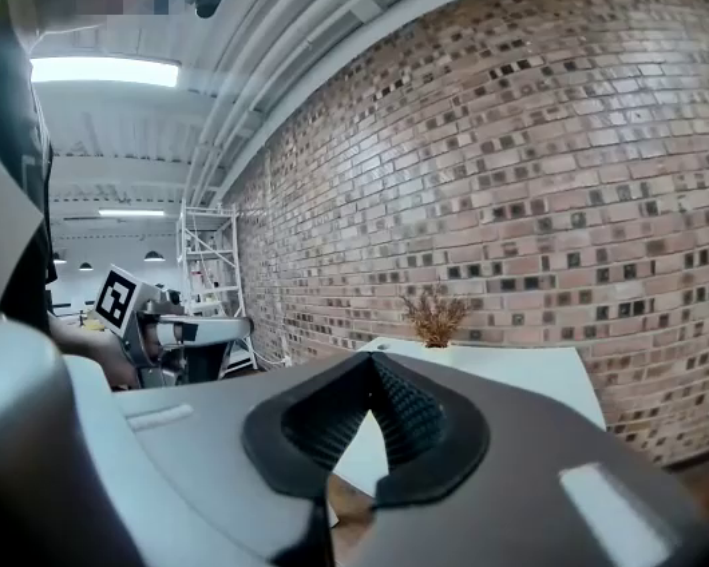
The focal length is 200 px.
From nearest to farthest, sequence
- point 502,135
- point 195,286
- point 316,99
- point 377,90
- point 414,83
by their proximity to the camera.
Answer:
point 502,135
point 414,83
point 377,90
point 316,99
point 195,286

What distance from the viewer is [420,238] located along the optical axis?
75.5 centimetres

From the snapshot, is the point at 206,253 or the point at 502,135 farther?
the point at 206,253

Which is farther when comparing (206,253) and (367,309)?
(206,253)

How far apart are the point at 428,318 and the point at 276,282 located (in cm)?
136.0

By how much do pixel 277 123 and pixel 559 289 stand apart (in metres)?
2.131

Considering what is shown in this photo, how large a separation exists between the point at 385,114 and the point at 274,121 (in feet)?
4.157

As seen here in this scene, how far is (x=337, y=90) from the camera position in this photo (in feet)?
2.960

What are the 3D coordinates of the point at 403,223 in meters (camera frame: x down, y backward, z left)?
(-0.246, -0.795, -0.202)

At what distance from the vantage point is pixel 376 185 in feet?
2.778

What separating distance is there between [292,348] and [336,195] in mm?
1218

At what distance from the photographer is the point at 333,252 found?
1.103m

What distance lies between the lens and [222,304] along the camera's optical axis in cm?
275.5

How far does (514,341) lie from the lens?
0.577 metres

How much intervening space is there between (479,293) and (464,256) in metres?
0.144

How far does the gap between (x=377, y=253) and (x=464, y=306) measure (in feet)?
1.434

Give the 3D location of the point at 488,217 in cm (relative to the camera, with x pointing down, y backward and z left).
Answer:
(-21.5, -56.9, -45.2)

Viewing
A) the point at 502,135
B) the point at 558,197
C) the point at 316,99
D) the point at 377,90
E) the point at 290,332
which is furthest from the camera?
the point at 290,332

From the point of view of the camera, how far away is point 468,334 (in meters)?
0.686

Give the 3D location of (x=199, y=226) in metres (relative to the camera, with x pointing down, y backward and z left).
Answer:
(-0.668, -2.222, 1.998)

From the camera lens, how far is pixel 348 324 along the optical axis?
111.0cm

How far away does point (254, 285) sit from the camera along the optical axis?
1963 mm

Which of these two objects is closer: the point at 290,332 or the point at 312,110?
the point at 312,110
